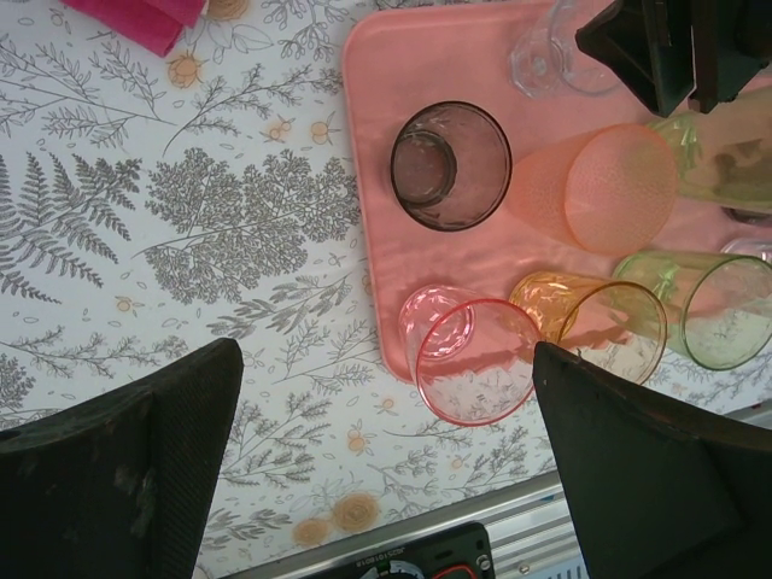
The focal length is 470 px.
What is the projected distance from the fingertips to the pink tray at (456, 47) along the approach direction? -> 26.3cm ahead.
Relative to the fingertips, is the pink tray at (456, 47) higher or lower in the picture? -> In the picture, the pink tray at (456, 47) appears higher than the fingertips.
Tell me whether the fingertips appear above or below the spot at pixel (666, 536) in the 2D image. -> In the 2D image, the fingertips are above the spot at pixel (666, 536).
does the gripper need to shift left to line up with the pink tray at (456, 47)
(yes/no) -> No
